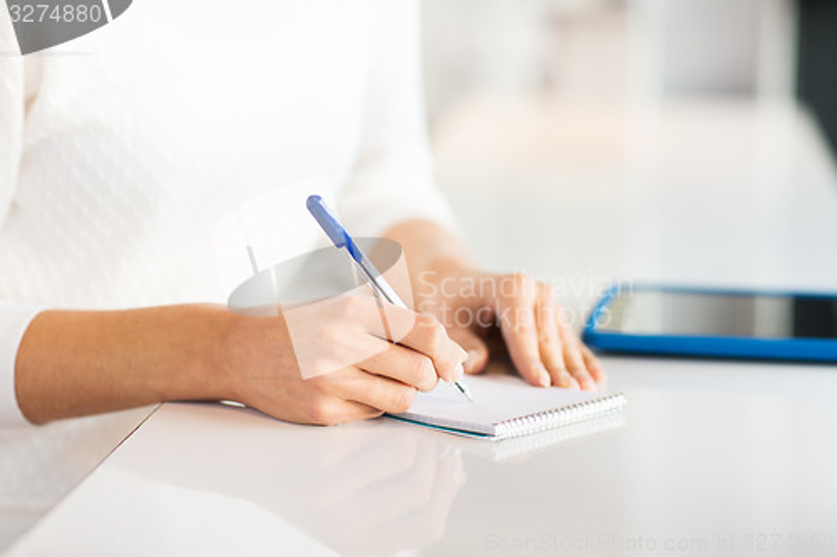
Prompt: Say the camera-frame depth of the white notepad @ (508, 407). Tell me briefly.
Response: Depth: 0.872m.

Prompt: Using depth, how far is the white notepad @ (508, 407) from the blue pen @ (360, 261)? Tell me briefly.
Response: Somewhere around 0.122m.

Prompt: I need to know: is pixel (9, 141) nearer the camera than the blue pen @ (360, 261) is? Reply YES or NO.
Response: NO.

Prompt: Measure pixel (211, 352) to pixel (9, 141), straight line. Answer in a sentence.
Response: My estimate is 0.215m.

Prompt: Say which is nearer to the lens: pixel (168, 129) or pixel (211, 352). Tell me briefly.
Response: Looks like pixel (211, 352).

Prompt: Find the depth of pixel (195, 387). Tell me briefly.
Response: Maybe 0.874m.

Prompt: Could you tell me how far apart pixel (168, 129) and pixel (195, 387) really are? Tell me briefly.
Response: ~0.250m

